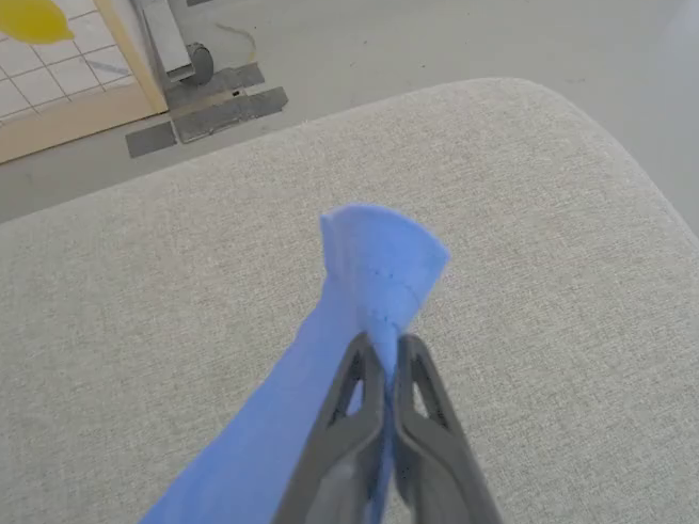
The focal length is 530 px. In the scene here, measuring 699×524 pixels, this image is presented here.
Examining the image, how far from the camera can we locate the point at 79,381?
0.892 ft

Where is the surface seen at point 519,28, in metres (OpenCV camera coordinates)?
(0.316, -0.432, 0.992)

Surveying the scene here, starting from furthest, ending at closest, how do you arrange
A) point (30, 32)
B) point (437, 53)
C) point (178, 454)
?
point (437, 53)
point (30, 32)
point (178, 454)

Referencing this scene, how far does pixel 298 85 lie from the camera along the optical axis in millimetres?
933

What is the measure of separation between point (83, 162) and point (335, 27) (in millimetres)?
510

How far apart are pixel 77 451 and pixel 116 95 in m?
0.660

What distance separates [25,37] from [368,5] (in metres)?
0.612

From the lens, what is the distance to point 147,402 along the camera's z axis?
0.857ft

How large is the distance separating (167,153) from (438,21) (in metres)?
0.562

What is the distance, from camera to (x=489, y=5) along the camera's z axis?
1024mm

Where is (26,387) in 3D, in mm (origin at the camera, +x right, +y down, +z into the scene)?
(-168, 66, 273)

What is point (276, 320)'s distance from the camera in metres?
0.278

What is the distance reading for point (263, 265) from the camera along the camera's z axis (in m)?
0.297

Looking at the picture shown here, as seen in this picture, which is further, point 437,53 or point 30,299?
point 437,53

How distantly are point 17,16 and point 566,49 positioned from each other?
85.4 cm

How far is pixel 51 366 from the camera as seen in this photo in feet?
0.915

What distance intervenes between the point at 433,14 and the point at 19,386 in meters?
0.977

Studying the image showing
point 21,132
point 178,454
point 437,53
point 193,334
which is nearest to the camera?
point 178,454

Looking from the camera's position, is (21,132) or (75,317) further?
(21,132)

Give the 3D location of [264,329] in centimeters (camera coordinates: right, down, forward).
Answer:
(-4.4, 3.6, 27.6)

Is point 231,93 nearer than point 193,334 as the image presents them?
No

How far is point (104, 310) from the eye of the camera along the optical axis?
0.970 ft

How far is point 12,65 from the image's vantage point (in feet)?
2.307
